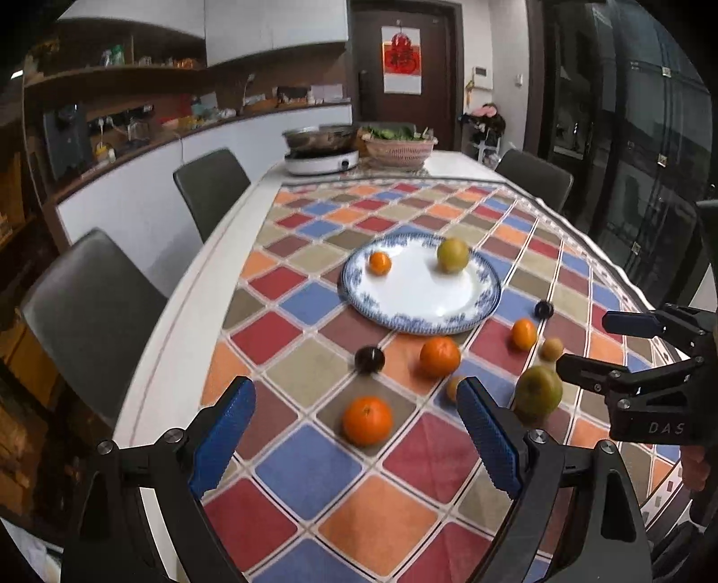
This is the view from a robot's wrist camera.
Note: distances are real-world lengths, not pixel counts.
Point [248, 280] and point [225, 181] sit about 66.5 cm from each other.
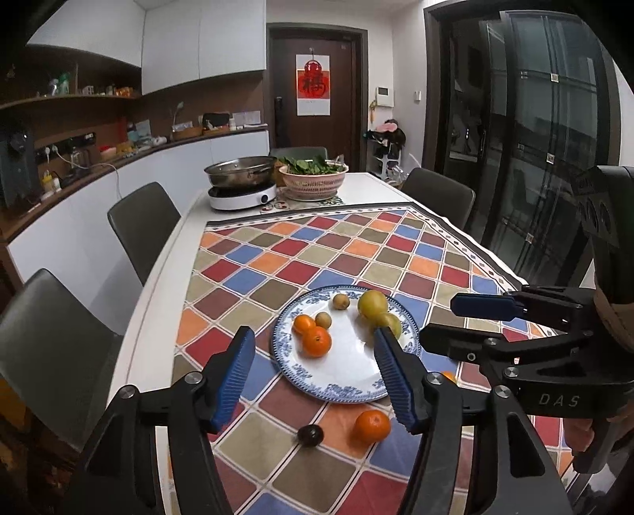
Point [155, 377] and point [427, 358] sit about 40.1 cm from each other.
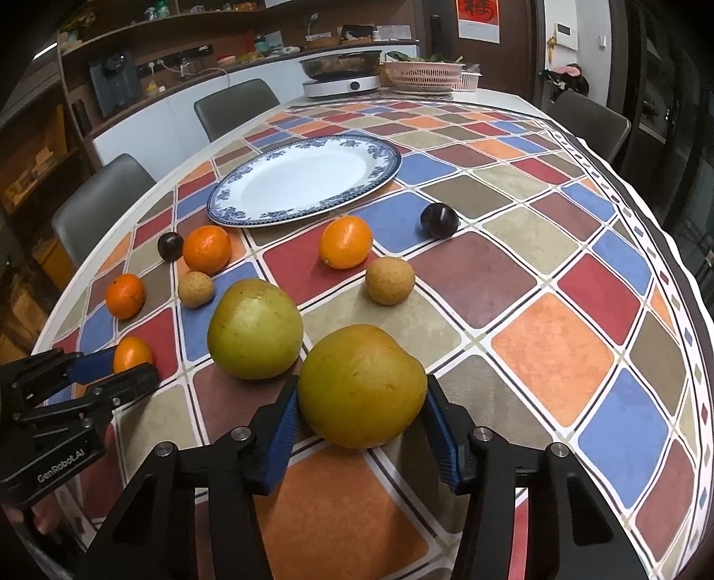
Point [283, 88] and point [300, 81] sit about 26.0 cm from each other.
